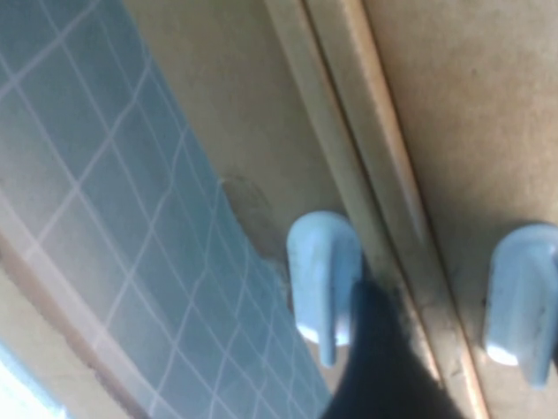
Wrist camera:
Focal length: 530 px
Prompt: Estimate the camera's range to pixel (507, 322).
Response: 10.6 centimetres

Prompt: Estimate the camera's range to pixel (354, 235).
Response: 10.4 centimetres

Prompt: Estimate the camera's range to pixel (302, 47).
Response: 8.5 centimetres

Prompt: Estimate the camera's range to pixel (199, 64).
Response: 9.4 centimetres

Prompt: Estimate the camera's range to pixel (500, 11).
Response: 8.0 centimetres

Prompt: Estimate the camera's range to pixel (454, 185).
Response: 9.7 centimetres

